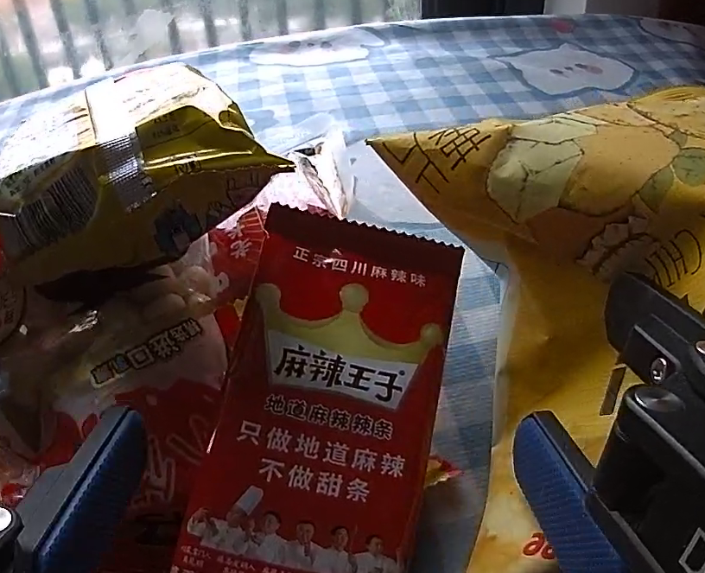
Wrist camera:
> Please determine how far apart the spot at [39, 273] and the spot at [359, 397] are. Report lengths in cm. Tell me briefly.
Estimated: 9 cm.
> Which one is deeper in the image, the spot at [292, 47] or the spot at [631, 158]? Answer in a sentence.
The spot at [292, 47] lies farther out.
> how far past the spot at [207, 487] is the spot at [41, 124], depth-wise
Report lengths in cm. Tell me briefly.
Roughly 4 cm.
> Tell me how far into the scene the spot at [359, 397] sits, measured from the camera. Report lengths in cm. Tell me briefly.
About 13 cm from the camera.
> What's the z-distance of the spot at [39, 273] from the camera in cm? Tell me briefly.
Looks like 13 cm.
> How much distance separates the camera from the spot at [566, 477] in cm? Answer in a sentence.
It's roughly 8 cm from the lens.
> Could you work out the distance between the spot at [566, 477] and the spot at [41, 124] in cm? Tell me briefly.
Roughly 18 cm.
